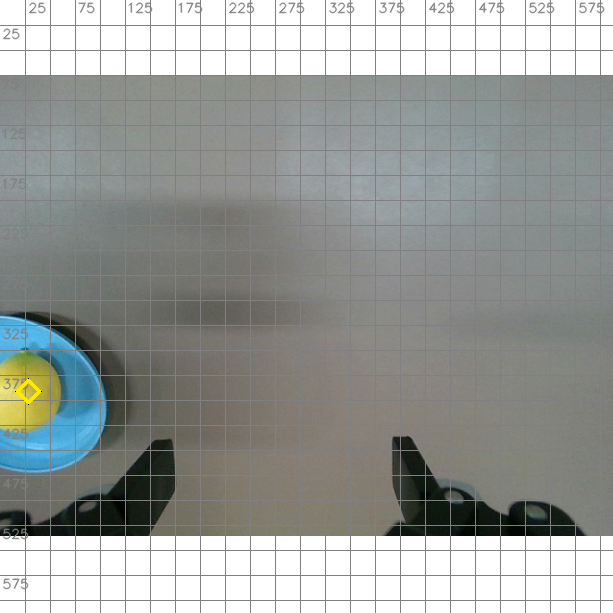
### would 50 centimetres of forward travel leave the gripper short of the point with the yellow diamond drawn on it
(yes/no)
no

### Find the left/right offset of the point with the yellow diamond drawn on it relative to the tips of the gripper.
left: 28.1 centimetres

